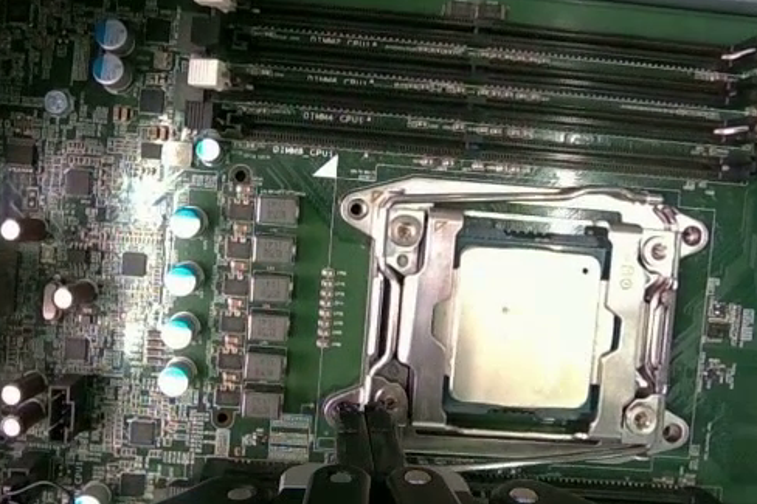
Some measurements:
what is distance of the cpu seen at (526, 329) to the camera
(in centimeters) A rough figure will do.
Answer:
~17cm
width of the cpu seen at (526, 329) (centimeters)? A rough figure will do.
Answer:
~4cm
